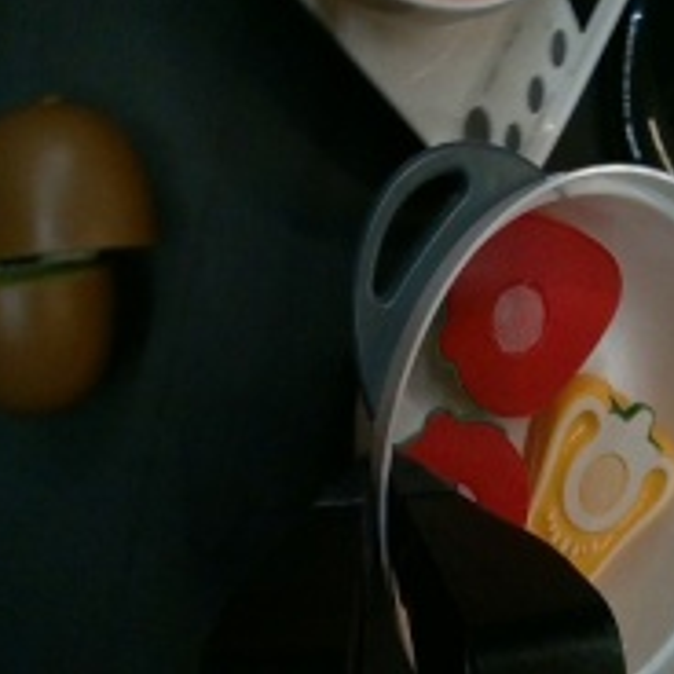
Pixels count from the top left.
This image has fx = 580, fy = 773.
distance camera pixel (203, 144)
That's 18 cm.
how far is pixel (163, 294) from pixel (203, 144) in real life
~4 cm
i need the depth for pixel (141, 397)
Approximately 18 cm.
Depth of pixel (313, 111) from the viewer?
It's 19 cm away.
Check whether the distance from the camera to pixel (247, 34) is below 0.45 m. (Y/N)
Y
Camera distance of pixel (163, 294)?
The camera is 18 cm from pixel (163, 294).
